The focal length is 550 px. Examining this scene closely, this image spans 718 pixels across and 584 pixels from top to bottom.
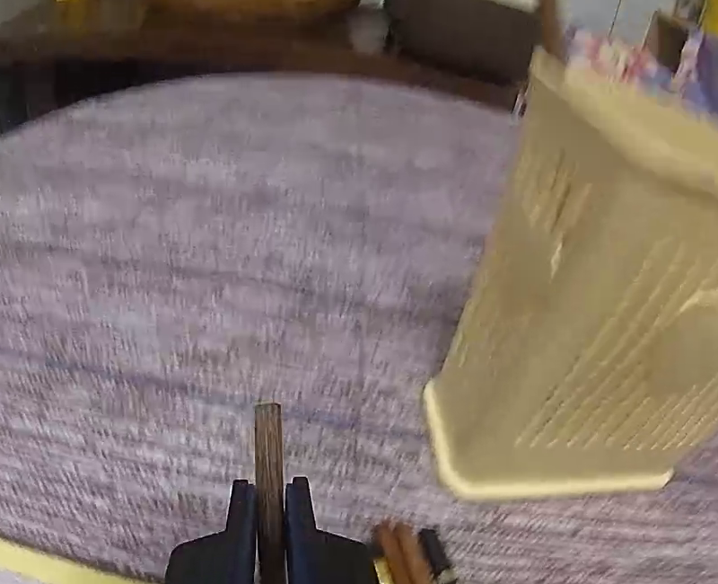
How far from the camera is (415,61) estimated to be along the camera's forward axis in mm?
708

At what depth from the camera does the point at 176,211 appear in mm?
321

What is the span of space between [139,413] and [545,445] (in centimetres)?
16.3

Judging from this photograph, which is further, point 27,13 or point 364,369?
point 27,13

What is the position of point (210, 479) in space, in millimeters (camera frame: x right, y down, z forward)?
(-55, 71, 194)

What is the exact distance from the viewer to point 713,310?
0.492 feet

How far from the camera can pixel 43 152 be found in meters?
0.350

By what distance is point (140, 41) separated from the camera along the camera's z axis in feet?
2.103

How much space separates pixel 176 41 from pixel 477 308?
62.1 centimetres

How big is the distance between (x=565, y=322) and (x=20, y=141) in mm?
401

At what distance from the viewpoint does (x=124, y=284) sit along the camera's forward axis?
26.4 centimetres

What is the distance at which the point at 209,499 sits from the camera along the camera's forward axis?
0.617ft

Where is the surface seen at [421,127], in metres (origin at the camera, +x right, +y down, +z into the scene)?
(0.061, -0.155, 0.501)

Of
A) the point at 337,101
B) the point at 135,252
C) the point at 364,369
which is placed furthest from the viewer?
the point at 337,101

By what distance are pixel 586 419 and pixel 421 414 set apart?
0.079 meters

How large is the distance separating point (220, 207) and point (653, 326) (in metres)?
0.259

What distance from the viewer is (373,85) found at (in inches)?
22.34

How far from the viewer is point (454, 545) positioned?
195mm

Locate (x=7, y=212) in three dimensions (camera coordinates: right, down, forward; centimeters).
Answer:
(-21.4, -5.6, 29.0)

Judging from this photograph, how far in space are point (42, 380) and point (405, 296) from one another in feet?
0.624

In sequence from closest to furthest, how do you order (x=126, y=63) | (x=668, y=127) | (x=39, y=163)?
1. (x=668, y=127)
2. (x=39, y=163)
3. (x=126, y=63)

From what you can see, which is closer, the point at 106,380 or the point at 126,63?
the point at 106,380

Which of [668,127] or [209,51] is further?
[209,51]
